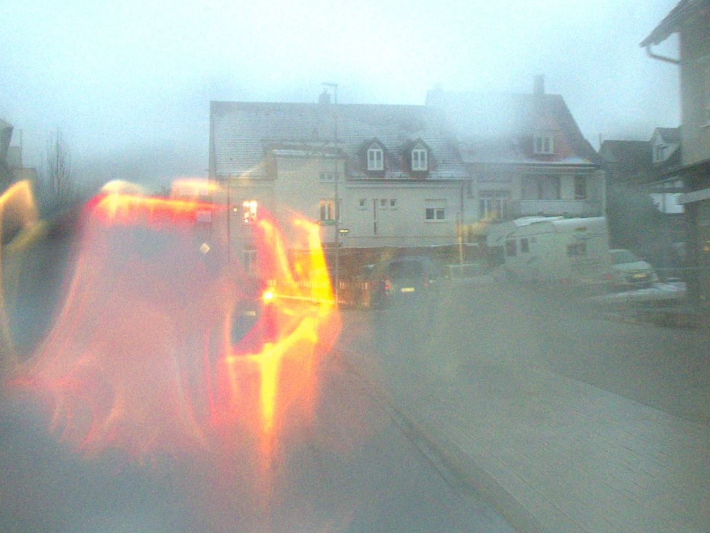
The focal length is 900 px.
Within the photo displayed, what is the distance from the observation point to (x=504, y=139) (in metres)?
62.0

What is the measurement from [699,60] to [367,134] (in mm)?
38223

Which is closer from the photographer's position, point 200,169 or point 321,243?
point 321,243

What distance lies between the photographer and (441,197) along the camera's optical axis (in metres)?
57.8

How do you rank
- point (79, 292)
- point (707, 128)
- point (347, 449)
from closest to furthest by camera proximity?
point (347, 449), point (707, 128), point (79, 292)

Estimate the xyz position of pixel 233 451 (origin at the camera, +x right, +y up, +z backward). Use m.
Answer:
(-1.06, -1.53, -7.86)

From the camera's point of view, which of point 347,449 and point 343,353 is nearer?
point 347,449

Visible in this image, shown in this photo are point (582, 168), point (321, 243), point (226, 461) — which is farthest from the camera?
point (582, 168)

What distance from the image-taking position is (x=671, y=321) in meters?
22.7

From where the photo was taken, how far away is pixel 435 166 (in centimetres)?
5830

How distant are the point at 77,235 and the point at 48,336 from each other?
840 centimetres

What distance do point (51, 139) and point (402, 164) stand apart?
83.4 feet

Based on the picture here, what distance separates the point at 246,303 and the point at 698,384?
45.8ft

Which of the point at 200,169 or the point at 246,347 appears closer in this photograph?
the point at 246,347

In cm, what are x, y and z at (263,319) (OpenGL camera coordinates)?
(-237, -130, -2328)

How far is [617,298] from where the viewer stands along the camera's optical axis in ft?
102

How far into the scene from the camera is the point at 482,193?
2372 inches

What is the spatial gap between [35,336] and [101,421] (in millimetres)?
23426

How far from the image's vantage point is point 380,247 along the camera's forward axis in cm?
5121

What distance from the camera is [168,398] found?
35.5 ft

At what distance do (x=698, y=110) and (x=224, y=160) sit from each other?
37684 mm

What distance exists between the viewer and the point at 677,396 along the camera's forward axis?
1027cm

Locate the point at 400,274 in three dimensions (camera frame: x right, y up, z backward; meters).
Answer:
(1.70, -0.28, -34.00)
